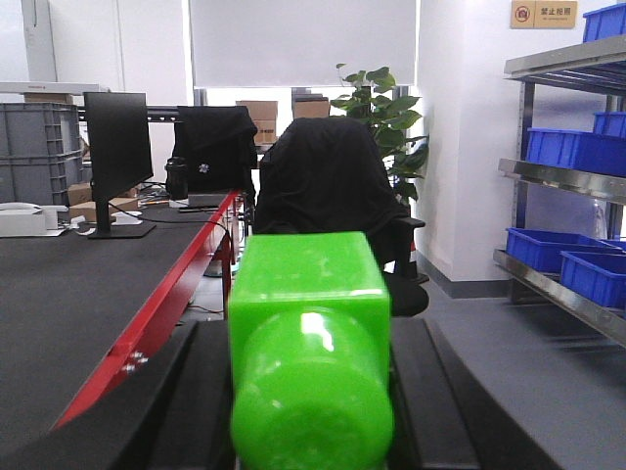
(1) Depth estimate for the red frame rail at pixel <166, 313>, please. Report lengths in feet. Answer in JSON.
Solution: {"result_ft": 3}
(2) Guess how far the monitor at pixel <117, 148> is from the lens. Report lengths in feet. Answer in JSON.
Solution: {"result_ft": 5}
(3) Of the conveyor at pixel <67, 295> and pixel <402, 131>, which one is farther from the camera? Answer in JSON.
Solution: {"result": "pixel <402, 131>"}
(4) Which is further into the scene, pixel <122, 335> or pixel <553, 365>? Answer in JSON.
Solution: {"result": "pixel <553, 365>"}
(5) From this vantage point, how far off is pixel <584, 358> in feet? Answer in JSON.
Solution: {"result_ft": 7}
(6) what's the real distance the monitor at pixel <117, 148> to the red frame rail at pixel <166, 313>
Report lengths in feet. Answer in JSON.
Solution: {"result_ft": 2}
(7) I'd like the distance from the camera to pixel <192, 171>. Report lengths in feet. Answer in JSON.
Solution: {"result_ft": 8}
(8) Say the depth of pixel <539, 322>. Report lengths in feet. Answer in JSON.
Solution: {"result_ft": 9}
